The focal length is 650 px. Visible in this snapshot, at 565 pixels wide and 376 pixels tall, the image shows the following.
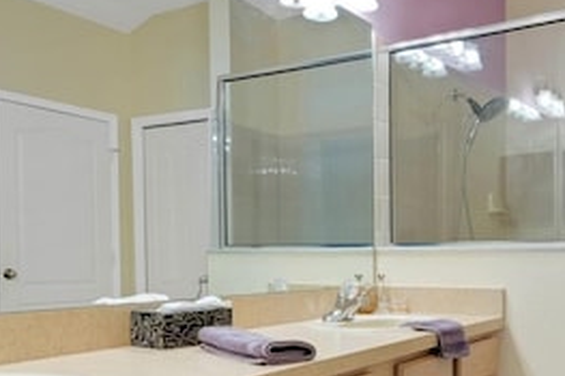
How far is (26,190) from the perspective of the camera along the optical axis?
1.55 metres

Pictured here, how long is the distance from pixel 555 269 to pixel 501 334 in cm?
31

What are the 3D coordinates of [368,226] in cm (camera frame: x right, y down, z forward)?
(36, 16, 261)

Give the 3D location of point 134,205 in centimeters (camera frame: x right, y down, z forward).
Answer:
(-36, 5, 176)

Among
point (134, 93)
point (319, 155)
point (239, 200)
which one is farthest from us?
point (319, 155)

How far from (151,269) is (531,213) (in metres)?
1.49

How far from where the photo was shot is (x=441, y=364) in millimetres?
1896

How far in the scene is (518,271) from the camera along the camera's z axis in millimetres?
2172

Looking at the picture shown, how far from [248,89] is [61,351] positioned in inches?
39.1

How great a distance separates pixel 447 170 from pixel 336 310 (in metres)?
0.91

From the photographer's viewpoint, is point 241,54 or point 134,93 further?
point 241,54

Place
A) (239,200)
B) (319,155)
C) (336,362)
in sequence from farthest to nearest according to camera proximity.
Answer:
(319,155)
(239,200)
(336,362)

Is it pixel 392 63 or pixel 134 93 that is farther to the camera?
pixel 392 63

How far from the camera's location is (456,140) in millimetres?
2870

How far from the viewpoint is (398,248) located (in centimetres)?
254

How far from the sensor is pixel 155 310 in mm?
1673

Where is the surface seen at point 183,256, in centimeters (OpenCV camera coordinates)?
(-26, 20, 188)

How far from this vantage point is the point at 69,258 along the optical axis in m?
1.62

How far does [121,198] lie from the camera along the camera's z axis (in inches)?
67.9

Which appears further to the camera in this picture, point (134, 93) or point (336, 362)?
point (134, 93)

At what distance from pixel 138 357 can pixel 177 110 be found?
0.69m

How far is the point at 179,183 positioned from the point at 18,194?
44 cm

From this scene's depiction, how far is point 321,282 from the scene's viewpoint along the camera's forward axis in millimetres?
2458
